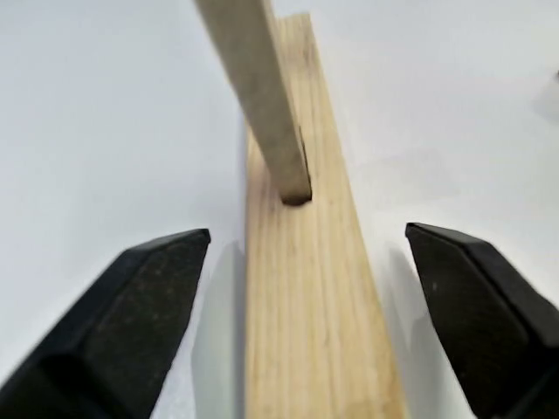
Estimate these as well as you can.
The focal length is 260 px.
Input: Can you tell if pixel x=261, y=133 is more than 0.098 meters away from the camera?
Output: no
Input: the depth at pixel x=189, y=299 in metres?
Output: 0.083
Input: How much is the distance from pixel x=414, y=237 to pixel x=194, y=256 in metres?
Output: 0.075
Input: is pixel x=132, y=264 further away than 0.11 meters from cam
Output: no
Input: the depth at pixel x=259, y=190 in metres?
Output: 0.097
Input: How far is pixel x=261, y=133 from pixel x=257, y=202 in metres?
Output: 0.035
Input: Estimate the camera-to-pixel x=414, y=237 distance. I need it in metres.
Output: 0.090
